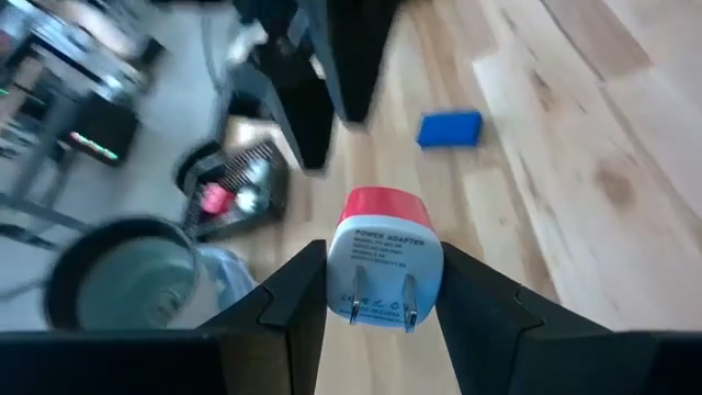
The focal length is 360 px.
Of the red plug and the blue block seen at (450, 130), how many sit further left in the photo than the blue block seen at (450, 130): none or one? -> one
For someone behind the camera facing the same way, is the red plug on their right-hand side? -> no
